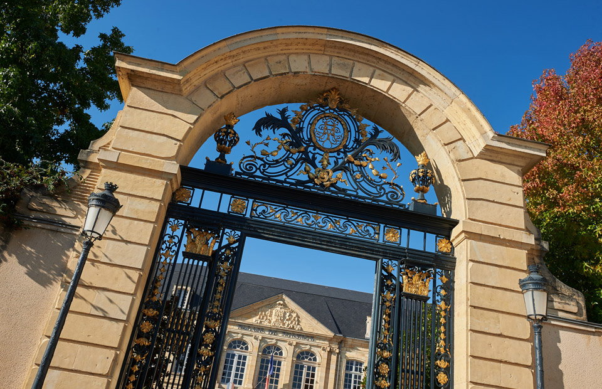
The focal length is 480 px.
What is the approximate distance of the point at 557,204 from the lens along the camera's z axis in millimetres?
11047

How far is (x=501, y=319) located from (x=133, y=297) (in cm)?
459

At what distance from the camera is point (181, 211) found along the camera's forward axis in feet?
21.5

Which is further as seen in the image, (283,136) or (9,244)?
(283,136)

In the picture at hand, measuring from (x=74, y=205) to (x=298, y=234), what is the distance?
9.58ft

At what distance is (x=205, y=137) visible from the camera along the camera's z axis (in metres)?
7.53

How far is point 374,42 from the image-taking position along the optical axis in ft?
24.6

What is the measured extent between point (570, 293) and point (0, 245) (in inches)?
290

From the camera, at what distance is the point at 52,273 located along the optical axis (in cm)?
568

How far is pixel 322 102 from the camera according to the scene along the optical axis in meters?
7.89

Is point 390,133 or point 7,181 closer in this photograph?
point 7,181

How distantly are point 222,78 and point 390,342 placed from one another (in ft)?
14.6

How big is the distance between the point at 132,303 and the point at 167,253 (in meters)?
0.89

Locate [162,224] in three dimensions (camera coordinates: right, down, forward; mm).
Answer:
(-1849, 398, 6402)

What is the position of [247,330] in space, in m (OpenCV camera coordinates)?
(-3.33, 8.47, 29.72)

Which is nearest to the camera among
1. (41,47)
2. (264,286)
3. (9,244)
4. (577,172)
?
(9,244)

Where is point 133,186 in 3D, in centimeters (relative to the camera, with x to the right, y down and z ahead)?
(-215, -10, 614)

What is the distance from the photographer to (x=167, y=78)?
671 centimetres

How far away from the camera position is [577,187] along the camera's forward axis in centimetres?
1026

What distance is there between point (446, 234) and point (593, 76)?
8130 mm

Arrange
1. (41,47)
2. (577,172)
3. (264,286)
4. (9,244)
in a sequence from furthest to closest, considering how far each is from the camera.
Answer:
(264,286) → (577,172) → (41,47) → (9,244)

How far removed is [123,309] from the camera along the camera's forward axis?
5.49m
